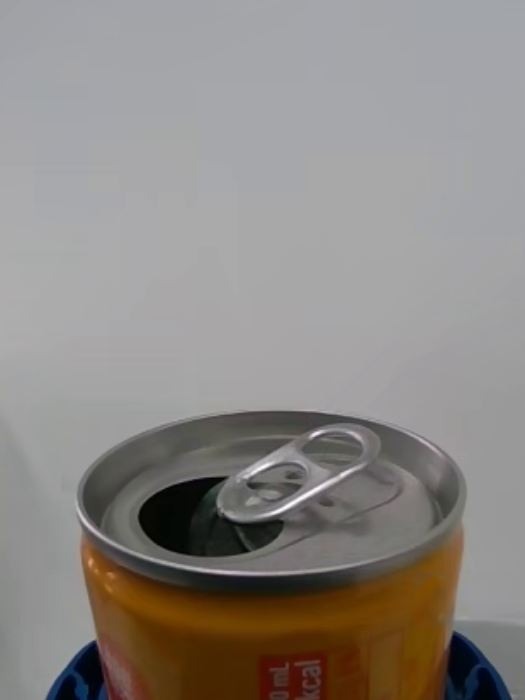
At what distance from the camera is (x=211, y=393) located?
1.911ft

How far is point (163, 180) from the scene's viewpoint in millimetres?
646

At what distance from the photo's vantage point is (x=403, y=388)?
463mm

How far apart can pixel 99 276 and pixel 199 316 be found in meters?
0.153

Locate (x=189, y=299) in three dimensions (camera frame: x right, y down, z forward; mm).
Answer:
(-66, -44, 612)

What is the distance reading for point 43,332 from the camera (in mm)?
749

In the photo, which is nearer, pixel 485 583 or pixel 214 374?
pixel 485 583

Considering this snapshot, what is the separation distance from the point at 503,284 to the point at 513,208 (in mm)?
49

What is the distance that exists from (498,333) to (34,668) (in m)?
0.609

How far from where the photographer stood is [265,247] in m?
0.560

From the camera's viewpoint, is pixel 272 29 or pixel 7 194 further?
pixel 7 194

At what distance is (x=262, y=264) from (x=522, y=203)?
0.698 ft

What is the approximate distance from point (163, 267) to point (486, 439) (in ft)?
1.138

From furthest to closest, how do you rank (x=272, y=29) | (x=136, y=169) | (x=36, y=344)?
(x=36, y=344), (x=136, y=169), (x=272, y=29)

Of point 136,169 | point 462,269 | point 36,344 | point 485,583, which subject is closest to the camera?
point 485,583

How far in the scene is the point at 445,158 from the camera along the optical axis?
465mm

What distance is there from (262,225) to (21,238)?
0.351 m

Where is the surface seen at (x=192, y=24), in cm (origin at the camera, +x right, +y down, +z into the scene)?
(-6.4, -29.7, 63.9)

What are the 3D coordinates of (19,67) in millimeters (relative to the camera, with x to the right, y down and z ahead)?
(-281, -326, 806)

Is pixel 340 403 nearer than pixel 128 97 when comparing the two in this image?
Yes

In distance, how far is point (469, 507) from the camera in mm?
419

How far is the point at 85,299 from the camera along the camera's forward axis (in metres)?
0.705

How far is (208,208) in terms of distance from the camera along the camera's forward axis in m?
0.606
